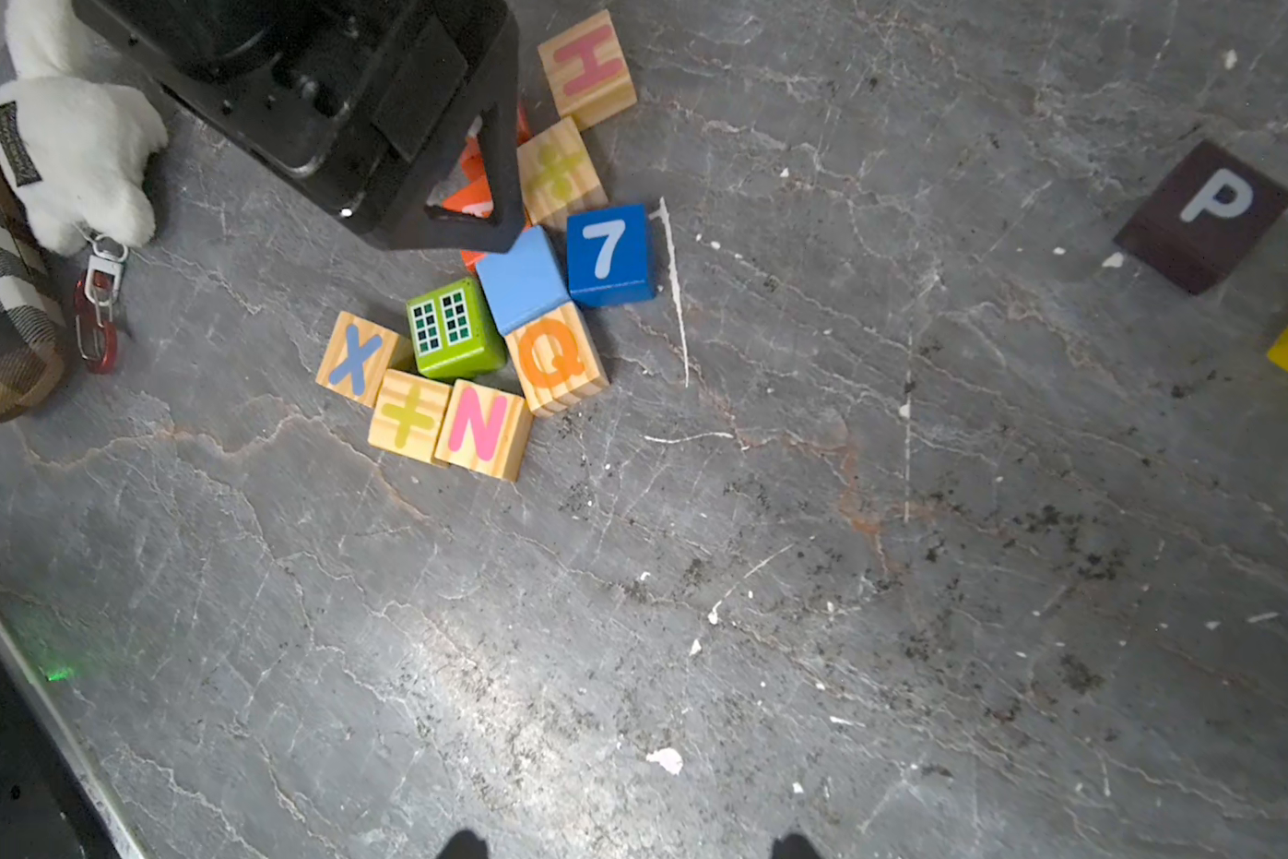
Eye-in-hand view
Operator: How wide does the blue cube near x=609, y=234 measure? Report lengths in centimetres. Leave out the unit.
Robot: 3.0
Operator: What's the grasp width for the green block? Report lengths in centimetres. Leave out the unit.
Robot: 3.2
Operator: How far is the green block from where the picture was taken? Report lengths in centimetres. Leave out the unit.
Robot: 23.2
